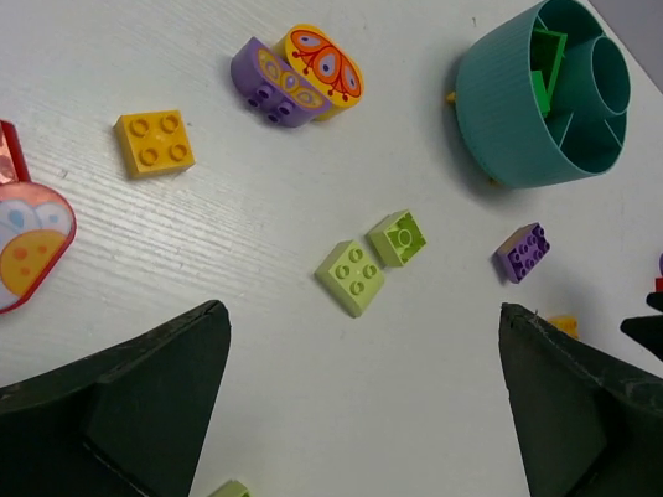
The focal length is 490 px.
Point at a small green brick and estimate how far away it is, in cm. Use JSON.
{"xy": [348, 272], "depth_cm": 33.3}
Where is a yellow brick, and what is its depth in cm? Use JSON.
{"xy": [154, 139], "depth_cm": 26.3}
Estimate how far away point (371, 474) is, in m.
0.357
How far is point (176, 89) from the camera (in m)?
0.291
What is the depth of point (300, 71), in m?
0.309
